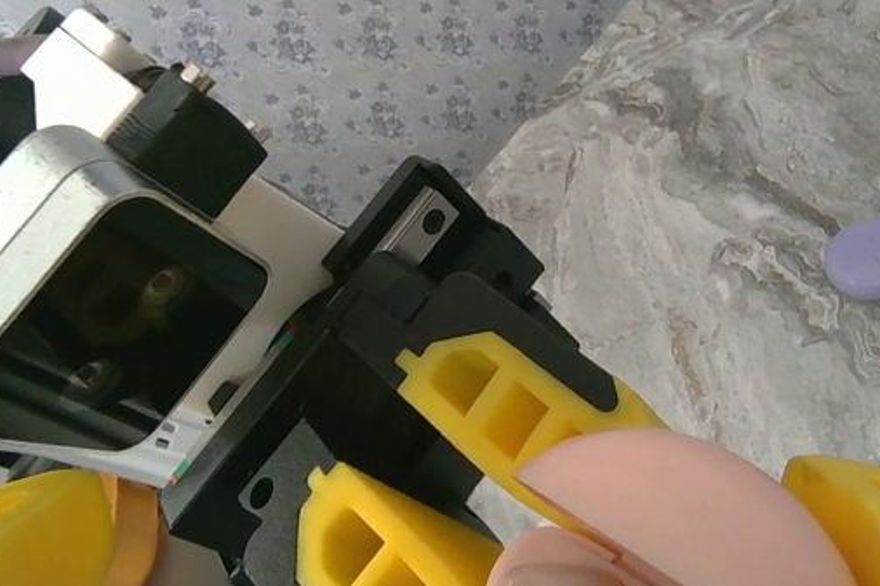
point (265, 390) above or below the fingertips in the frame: Above
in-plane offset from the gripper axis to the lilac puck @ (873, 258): Right by 9.8 inches, then down by 4.0 inches
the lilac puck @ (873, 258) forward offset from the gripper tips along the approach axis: 10.7 inches
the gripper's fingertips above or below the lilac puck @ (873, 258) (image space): Below
